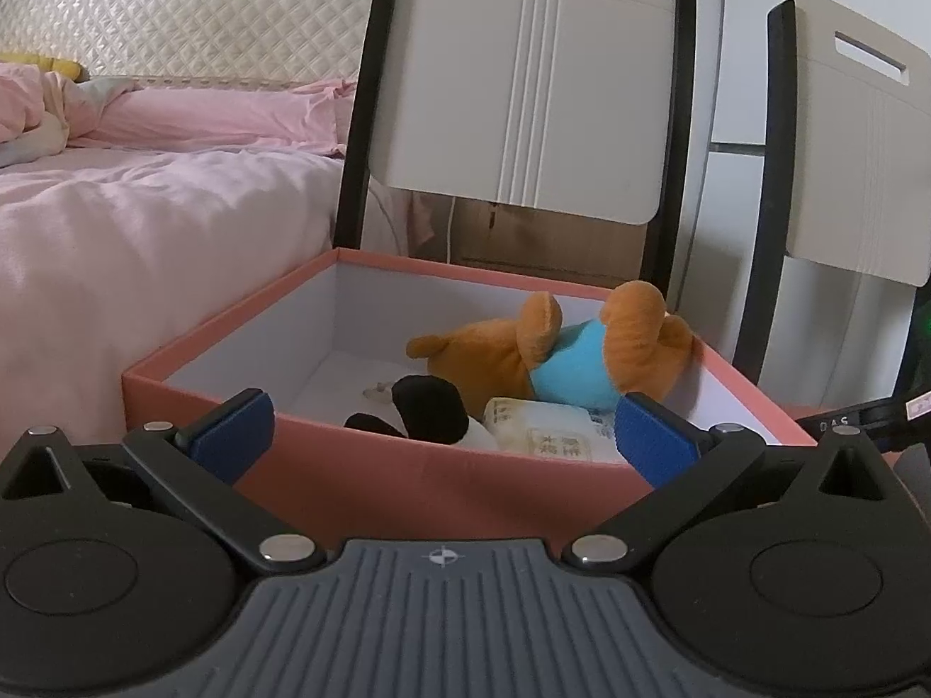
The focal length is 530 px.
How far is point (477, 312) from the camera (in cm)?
49.2
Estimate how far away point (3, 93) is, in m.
0.497
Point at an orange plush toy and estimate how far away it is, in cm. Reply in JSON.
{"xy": [638, 347], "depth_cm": 31.5}
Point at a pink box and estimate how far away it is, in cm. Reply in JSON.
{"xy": [331, 328], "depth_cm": 50.5}
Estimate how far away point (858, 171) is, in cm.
48.4
